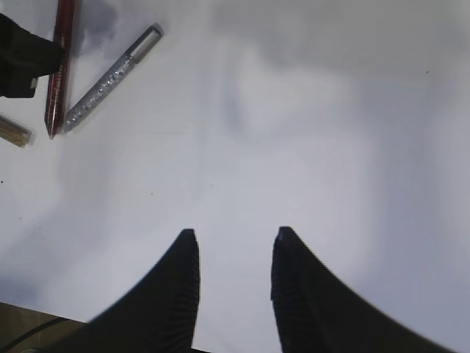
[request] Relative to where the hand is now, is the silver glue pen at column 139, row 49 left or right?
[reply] left
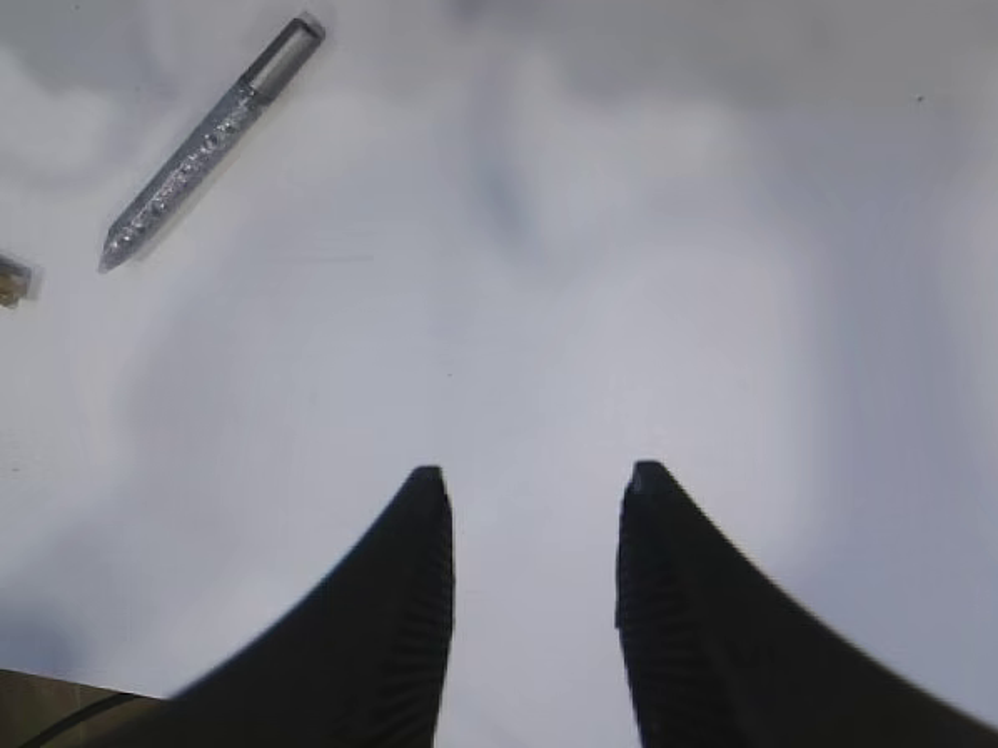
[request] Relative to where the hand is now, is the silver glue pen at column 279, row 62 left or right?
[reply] left
